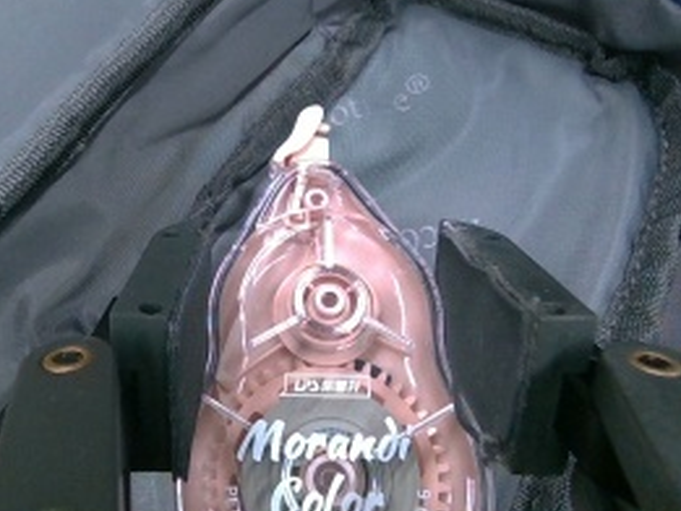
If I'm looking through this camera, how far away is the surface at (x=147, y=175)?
About 5.1 in.
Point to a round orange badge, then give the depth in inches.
Round orange badge not found.
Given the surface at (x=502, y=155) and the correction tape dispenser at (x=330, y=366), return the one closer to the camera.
The correction tape dispenser at (x=330, y=366).
